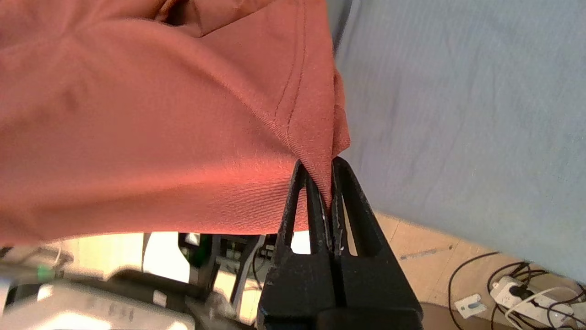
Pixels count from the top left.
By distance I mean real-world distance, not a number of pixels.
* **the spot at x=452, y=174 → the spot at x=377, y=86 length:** 11.9 centimeters.
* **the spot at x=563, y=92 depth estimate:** 28.0 centimeters.
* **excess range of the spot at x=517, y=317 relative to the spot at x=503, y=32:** 74.1 centimeters.
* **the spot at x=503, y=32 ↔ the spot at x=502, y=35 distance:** 0.3 centimeters.
